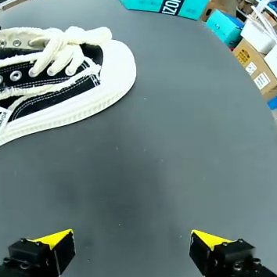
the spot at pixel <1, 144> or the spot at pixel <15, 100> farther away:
The spot at pixel <1, 144>
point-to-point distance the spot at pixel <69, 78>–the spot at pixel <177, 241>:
209mm
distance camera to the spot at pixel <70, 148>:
172mm
